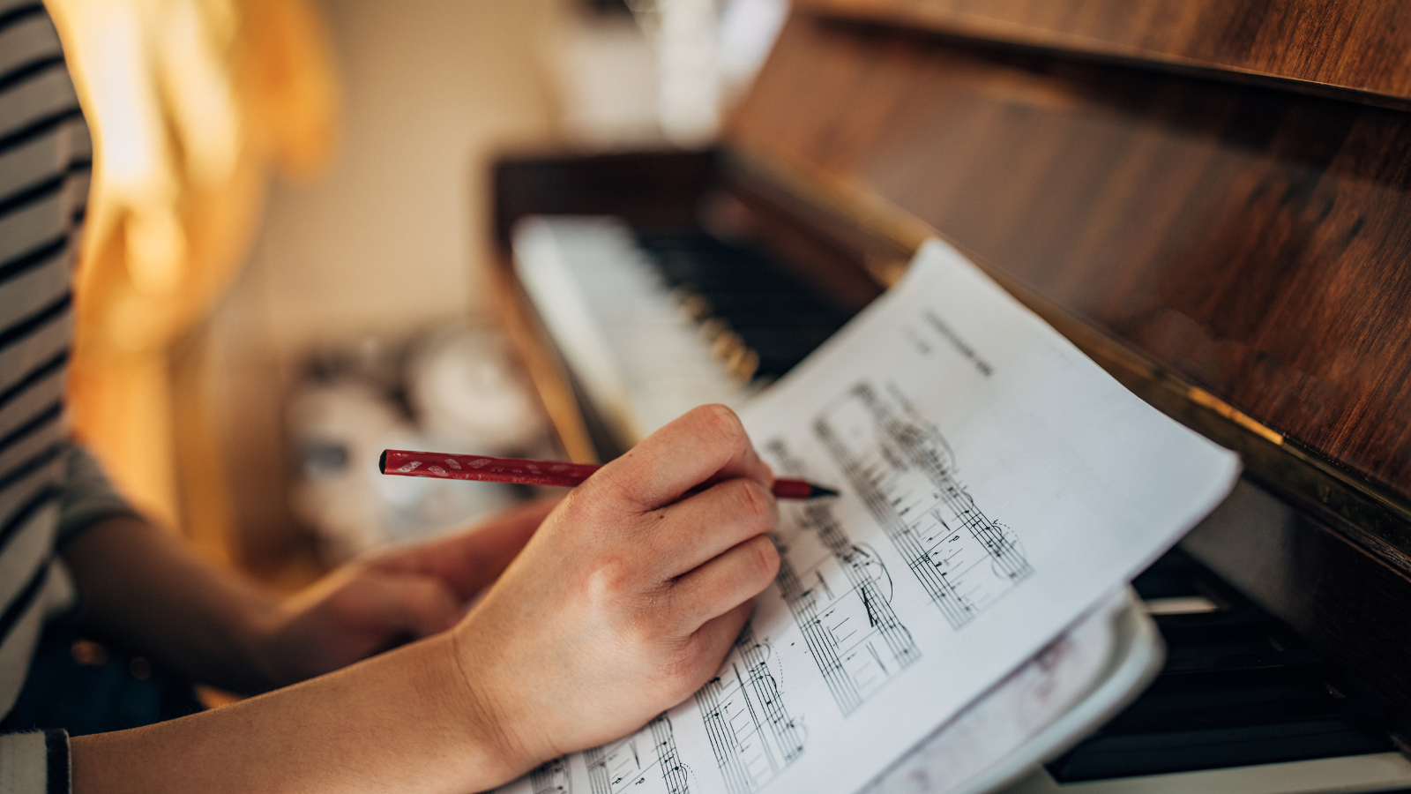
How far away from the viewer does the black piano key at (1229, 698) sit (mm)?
253

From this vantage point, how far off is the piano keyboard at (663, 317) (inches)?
20.6

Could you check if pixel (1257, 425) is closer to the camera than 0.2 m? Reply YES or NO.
NO.

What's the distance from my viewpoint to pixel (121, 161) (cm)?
68.1

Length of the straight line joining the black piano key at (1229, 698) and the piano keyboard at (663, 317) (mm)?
339

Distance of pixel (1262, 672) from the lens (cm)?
25.7

